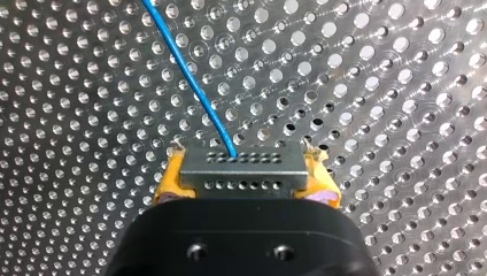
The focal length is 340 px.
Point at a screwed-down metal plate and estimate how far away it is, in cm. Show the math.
Location: (265, 174)
Endpoints: (180, 172), (307, 169)
Apparent size = √((307 − 180)² + (172 − 169)²) = 127 px
Physical size ≈ 4.2 cm
Depth = focal length × physical size ÷ apparent size = 340 × 4.2 ÷ 127 = 11.2 cm
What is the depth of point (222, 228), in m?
0.08
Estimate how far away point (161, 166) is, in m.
0.29
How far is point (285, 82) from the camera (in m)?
0.24
